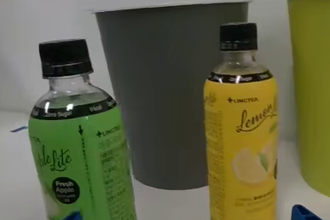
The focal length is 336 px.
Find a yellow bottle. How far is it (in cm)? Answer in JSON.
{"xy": [240, 154], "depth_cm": 27.4}
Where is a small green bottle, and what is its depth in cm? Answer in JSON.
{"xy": [87, 189], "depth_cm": 21.3}
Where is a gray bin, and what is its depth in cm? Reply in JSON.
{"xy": [174, 90], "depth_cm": 38.1}
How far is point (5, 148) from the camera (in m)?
0.621
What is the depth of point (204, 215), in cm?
37.7
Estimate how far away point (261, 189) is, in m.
0.287
